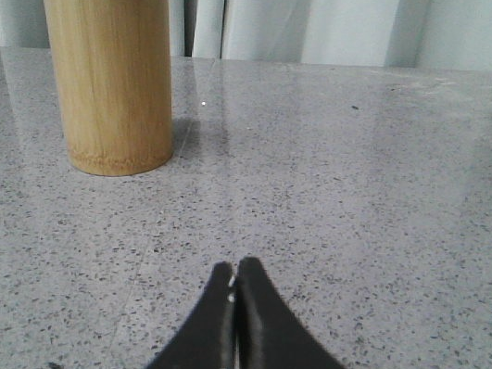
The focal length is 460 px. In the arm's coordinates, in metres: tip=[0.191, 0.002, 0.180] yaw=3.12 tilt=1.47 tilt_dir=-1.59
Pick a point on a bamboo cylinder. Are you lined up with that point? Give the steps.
Bamboo cylinder: at (110, 70)
Spot straight below the gripper: below the image
Gap right in the image ≈ -0.083 m
Gap up in the image ≈ 0.199 m
Image right, in the arm's axes = (cos(yaw), sin(yaw)) = (cos(3.12), sin(3.12)) = (-1.000, 0.022)
Image up, in the arm's axes = (-sin(yaw), cos(yaw)) = (-0.022, -1.000)
Move = gap right * image right + gap up * image up = -0.083 * (-1.000, 0.022) + 0.199 * (-0.022, -1.000) = (0.079, -0.201) m
Goal = tip + move = (0.191, 0.002) + (0.079, -0.201) = (0.270, -0.199) m
Distance to move = sqrt(0.079^2 + (-0.201)^2) = 0.216 m
Lined up (within 0.02 m)? 0.216 >= 0.02, so no
